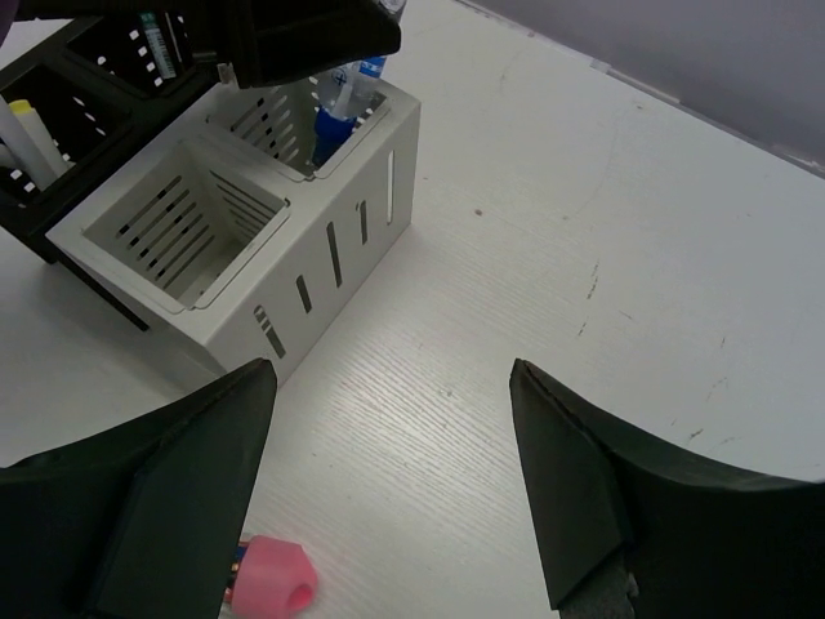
Measured against the claw, the white organiser near column 222, row 250 lies left.
Counting only the direction the gripper points, the white organiser near column 222, row 250 is ahead of the jaw tips by 19 cm.
